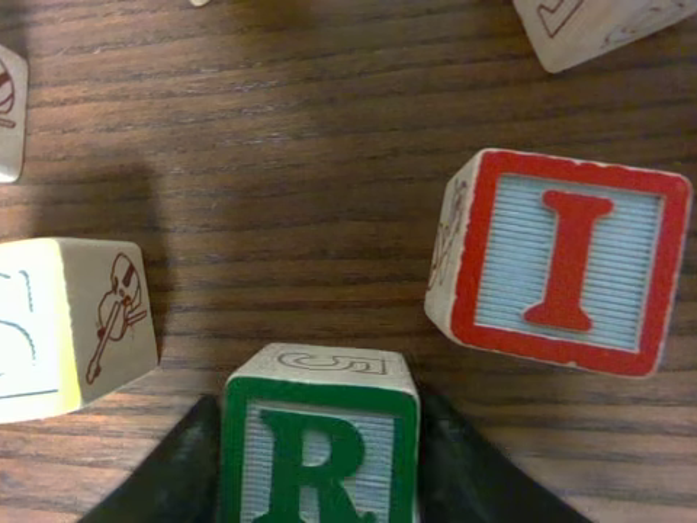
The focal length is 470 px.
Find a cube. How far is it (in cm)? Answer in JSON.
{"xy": [320, 422], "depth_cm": 7.1}
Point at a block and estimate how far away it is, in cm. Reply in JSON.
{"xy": [559, 241], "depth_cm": 6.7}
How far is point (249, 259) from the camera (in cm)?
10.4
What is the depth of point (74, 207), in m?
0.110
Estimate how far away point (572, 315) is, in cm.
6.7
